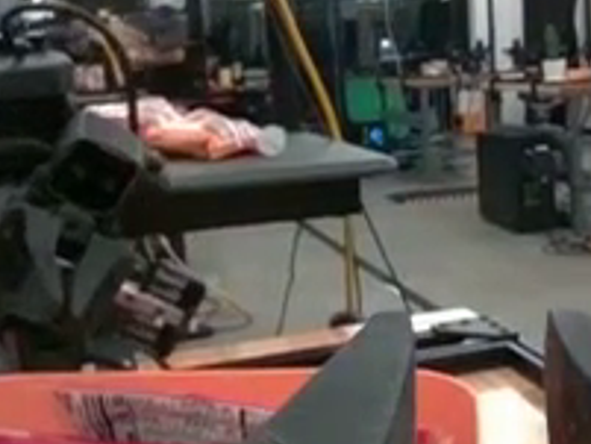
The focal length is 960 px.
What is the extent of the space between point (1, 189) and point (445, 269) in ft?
11.267

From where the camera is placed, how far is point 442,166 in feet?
17.169

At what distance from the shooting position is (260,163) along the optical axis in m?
1.118

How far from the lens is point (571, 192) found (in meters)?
4.233

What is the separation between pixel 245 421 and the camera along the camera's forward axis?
41.2 cm

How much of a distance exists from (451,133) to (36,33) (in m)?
4.740

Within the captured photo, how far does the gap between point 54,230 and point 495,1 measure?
475.7cm

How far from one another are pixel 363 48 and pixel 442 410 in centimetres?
492.2

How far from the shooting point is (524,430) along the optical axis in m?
0.661

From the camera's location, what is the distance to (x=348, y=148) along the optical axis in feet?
3.901

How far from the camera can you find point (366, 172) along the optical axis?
1086mm

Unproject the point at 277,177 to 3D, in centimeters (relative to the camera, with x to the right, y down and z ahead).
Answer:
(-1.6, -5.0, 106.4)

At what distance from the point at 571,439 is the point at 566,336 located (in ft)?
0.034

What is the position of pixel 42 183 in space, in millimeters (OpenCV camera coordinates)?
(-144, -23, 567)

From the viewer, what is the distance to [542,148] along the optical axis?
4.322m

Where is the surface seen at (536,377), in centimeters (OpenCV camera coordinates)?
(19.5, 12.5, 75.4)

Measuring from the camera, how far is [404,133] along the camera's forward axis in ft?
17.267
